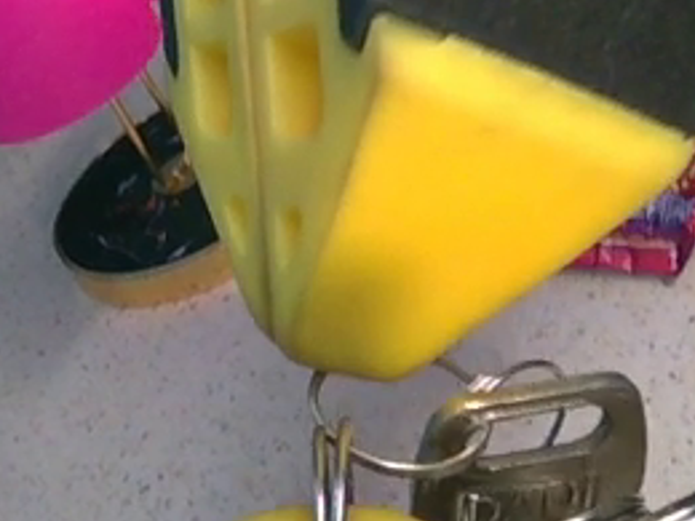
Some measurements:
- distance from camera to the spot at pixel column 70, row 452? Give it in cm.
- ~45.7 centimetres
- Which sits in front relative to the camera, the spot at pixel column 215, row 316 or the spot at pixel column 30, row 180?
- the spot at pixel column 215, row 316
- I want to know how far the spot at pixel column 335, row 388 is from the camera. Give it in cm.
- ~42.3 centimetres
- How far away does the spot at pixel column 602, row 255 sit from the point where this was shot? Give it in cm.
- ~40.3 centimetres
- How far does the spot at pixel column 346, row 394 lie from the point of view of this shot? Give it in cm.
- ~41.8 centimetres
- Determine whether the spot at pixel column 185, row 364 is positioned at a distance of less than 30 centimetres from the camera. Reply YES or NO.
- NO
